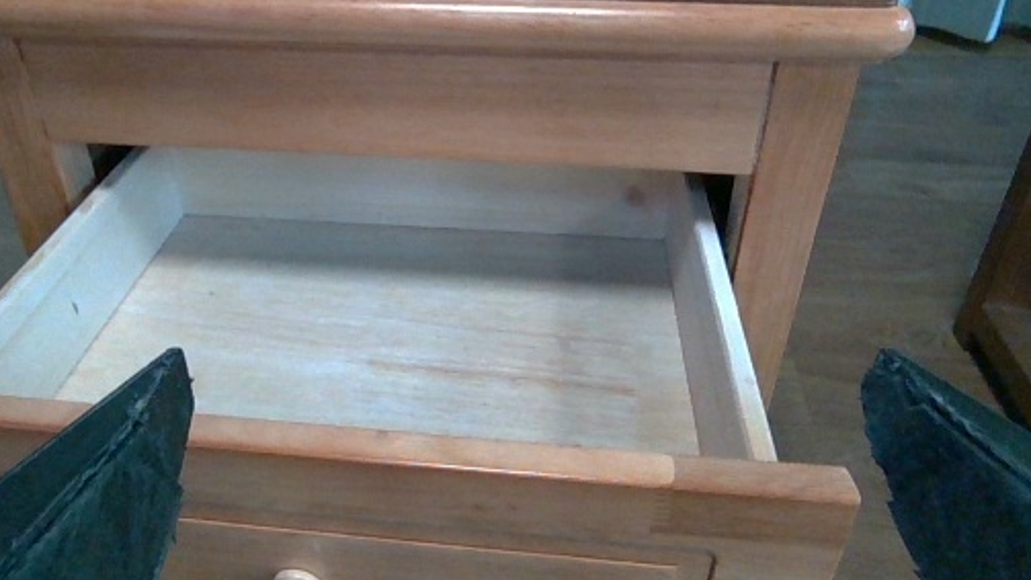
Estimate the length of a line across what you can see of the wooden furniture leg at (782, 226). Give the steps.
Physical size ≈ 4.1 cm
Edge pixels: (741, 216), (815, 235)
Size in the image = √((815 - 741)² + (235 - 216)²) = 76 px
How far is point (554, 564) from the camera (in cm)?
28.0
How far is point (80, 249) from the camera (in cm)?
44.7
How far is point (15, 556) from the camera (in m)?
0.068
